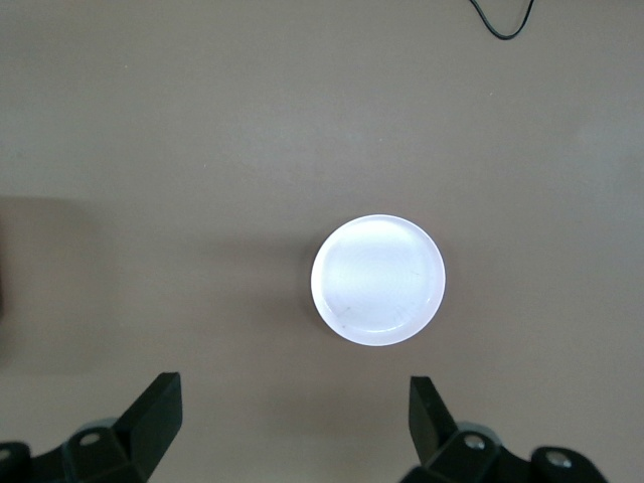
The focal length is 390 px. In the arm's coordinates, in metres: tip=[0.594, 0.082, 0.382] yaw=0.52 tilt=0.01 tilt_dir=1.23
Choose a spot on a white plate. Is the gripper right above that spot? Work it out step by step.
White plate: pixel (378, 269)
Spot straight below the gripper: (312, 255)
Gap right in the picture ≈ 0.092 m
Gap up in the picture ≈ -0.020 m
Picture right, in the arm's axes = (cos(yaw), sin(yaw)) = (cos(0.52), sin(0.52)) = (0.868, 0.497)
Picture up, in the arm's axes = (-sin(yaw), cos(yaw)) = (-0.497, 0.868)
Move = gap right * picture right + gap up * picture up = 0.092 * (0.868, 0.497) + (-0.020) * (-0.497, 0.868) = (0.090, 0.028) m
Target = tip + move = (0.594, 0.082) + (0.090, 0.028) = (0.684, 0.110) m
Length of the move = sqrt(0.090^2 + 0.028^2) = 0.094 m
Lined up (within 0.02 m)? 0.094 >= 0.02, so no
